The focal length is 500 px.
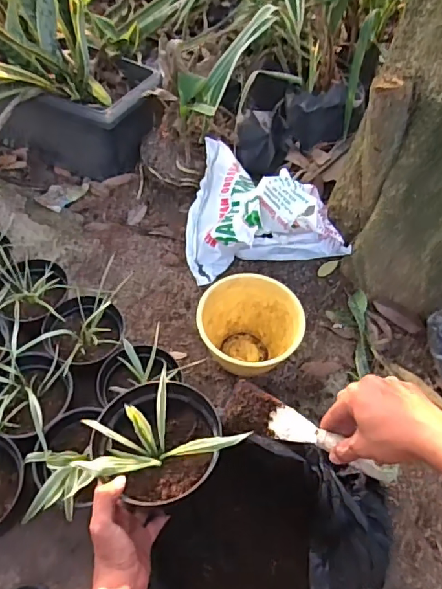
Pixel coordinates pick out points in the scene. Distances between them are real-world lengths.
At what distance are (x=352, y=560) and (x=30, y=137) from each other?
1096mm

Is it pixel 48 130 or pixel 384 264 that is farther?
pixel 48 130

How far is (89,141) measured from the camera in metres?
1.139

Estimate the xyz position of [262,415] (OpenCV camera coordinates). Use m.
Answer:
(0.047, 0.139, 0.575)

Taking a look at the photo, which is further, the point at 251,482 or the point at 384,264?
the point at 384,264

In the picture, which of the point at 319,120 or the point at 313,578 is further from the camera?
the point at 319,120

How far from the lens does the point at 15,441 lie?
2.363 ft

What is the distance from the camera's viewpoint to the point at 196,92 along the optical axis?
104.7cm

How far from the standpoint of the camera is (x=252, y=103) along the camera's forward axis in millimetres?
1257

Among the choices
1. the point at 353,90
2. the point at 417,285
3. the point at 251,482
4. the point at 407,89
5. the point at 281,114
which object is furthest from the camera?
the point at 281,114

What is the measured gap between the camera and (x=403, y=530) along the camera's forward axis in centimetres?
77.9

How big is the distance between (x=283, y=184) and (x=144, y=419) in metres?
0.545

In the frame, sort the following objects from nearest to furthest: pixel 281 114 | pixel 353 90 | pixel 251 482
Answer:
pixel 251 482 < pixel 353 90 < pixel 281 114

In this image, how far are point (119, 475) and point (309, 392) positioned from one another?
436 millimetres

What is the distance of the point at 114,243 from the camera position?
1.069m

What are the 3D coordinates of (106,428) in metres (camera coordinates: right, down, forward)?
(-0.133, 0.156, 0.585)

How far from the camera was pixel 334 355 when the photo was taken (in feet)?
3.076

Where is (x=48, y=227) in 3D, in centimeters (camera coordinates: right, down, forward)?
(-37.2, -14.5, 109.2)

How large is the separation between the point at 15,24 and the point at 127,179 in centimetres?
37.5

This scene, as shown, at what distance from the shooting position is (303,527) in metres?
0.742

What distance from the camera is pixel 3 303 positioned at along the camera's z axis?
0.847 meters

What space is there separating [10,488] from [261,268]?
1.991 ft

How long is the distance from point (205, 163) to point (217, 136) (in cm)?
8.1
